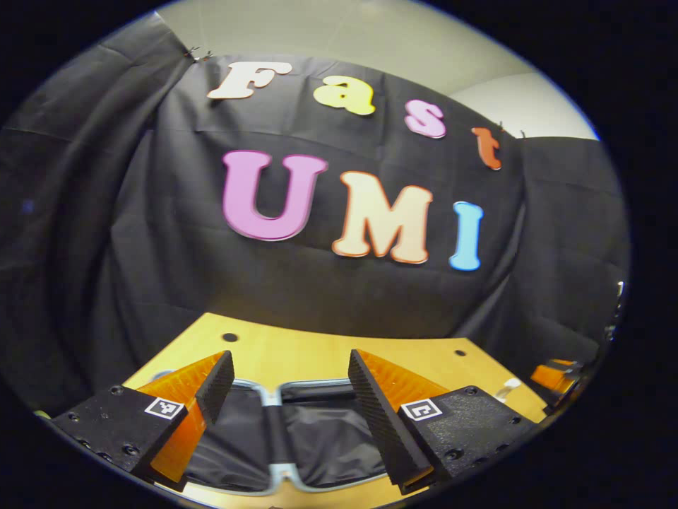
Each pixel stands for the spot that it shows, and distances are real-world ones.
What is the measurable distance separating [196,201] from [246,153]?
9.30 inches

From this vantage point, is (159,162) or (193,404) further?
(159,162)

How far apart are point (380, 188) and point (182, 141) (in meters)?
0.690

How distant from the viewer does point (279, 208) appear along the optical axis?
645 millimetres

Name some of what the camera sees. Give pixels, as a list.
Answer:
- open suitcase (294, 431)

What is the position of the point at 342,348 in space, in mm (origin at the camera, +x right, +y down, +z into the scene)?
(21, 328, 649)

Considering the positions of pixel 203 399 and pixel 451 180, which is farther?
pixel 451 180

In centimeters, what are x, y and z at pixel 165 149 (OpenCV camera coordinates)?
(-56.1, -42.2, 51.9)

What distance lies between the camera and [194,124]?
0.532m

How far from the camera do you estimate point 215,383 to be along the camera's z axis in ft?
0.280

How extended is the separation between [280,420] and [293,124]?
861 mm

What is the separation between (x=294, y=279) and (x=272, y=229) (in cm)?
19.0

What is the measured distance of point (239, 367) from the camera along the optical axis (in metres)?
0.439

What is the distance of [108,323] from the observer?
1.488 feet

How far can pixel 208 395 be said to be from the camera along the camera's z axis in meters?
0.074

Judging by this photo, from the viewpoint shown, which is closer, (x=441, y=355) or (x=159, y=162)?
(x=159, y=162)

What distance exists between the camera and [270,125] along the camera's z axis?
60.2 centimetres

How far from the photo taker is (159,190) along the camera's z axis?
0.542 meters
